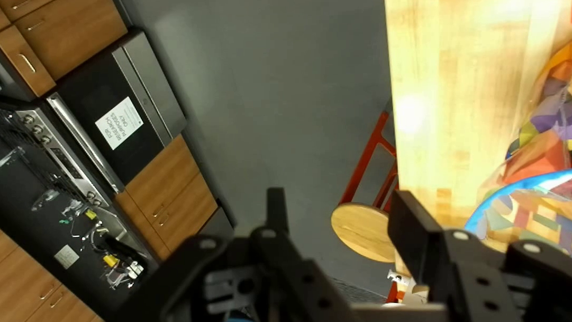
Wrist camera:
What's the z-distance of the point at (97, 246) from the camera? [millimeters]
3249
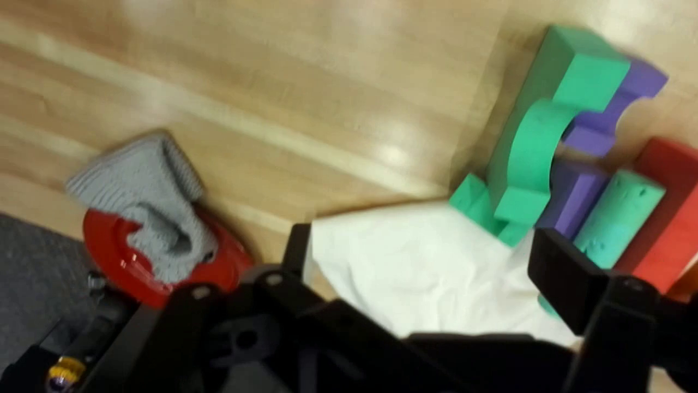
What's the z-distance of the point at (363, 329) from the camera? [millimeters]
87
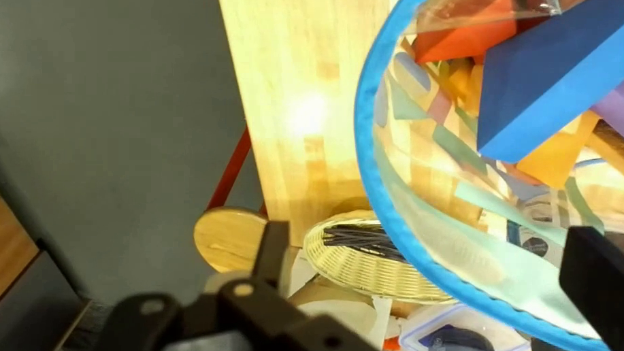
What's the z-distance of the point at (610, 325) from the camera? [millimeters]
129
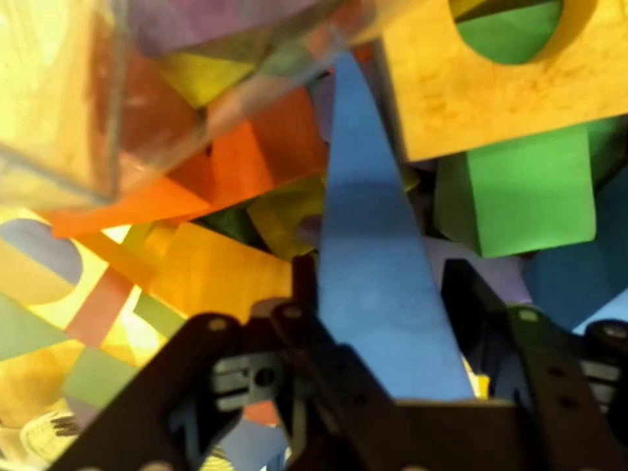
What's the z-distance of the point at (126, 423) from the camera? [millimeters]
84
